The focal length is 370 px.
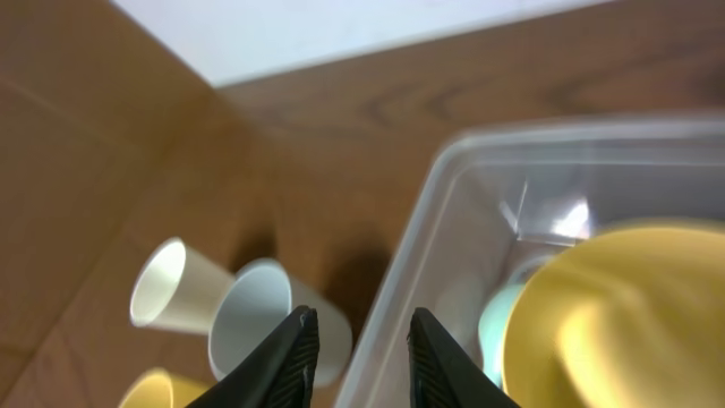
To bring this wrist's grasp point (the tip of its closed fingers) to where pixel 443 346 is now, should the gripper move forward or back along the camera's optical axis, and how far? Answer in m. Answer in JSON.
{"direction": "back", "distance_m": 0.021}

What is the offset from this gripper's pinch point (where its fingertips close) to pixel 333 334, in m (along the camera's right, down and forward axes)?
(-0.018, 0.059, 0.165)

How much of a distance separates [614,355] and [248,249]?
1.151ft

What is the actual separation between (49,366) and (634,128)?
31.05 inches

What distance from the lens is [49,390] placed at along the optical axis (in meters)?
0.532

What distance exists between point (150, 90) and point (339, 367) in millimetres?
676

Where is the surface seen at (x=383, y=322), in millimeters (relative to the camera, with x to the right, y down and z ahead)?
(11, 53, 163)

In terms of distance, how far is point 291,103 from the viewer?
52.9cm

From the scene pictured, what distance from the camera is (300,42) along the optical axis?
52.3 cm

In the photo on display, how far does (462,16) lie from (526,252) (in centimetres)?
25.7

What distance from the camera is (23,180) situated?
602 millimetres

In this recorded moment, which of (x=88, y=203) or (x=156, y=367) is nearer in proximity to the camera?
(x=156, y=367)

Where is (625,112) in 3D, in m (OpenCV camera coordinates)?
(0.181, -0.061, 0.247)

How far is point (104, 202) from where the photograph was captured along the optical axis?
0.680 m

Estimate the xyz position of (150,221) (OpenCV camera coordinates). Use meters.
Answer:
(-0.353, 0.032, 0.617)

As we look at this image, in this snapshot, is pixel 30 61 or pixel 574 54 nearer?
pixel 574 54

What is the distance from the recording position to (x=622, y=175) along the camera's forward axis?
0.499ft

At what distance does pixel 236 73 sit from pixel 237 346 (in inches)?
22.75

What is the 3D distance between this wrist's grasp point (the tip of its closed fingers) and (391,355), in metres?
0.074

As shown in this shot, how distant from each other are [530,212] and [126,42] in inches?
29.87

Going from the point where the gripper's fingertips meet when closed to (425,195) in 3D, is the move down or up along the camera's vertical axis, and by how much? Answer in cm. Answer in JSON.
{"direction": "up", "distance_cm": 3.8}

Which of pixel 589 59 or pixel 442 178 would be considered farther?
pixel 589 59

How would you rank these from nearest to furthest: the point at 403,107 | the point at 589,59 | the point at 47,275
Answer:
the point at 589,59 < the point at 403,107 < the point at 47,275

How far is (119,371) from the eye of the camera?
45.1cm

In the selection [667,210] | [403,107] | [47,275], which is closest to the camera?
[667,210]

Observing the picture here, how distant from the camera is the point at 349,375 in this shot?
156 mm

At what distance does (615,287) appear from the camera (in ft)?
0.525
